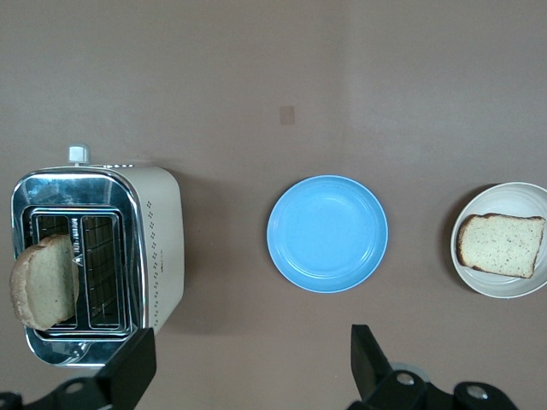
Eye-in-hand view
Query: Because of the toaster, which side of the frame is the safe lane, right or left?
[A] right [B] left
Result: A
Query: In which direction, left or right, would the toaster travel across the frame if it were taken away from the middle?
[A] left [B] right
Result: A
